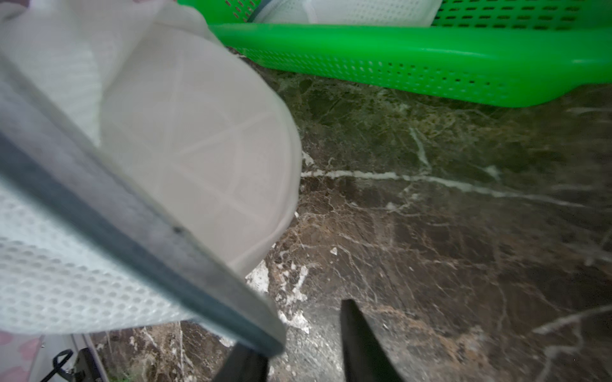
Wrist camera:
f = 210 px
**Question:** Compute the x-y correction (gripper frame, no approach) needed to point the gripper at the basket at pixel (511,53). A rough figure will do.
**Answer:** It's 8 centimeters to the right and 10 centimeters up.

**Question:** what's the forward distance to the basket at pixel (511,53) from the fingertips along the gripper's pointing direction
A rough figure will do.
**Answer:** About 3 centimeters, forward only.

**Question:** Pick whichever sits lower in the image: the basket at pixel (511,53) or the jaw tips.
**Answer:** The jaw tips are lower in the image.

